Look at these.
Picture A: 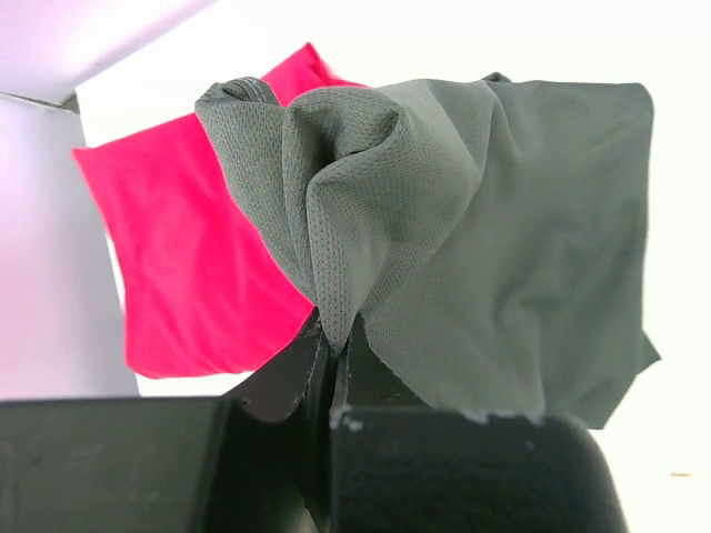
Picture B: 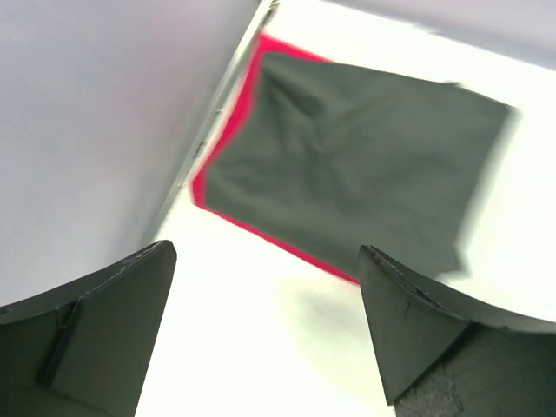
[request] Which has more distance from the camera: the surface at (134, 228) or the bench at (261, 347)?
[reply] The surface at (134, 228)
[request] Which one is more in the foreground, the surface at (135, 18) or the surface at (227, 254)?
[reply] The surface at (135, 18)
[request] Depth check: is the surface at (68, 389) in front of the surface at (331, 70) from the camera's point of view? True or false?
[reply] True
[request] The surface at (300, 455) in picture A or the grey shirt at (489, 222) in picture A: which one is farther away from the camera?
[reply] The grey shirt at (489, 222) in picture A
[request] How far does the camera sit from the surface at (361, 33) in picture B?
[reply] Around 38.2 cm
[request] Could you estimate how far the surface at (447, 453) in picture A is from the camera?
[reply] Around 3.1 cm
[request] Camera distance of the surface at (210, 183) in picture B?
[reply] Around 34.5 cm
